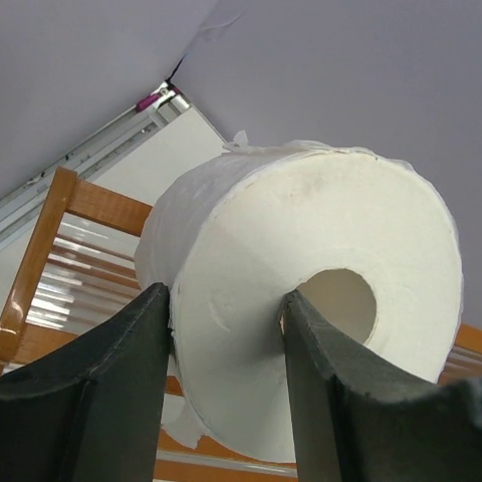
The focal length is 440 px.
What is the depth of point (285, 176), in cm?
12.7
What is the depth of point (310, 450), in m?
0.07
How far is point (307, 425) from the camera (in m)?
0.07
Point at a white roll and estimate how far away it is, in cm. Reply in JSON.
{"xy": [281, 216], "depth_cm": 13.0}
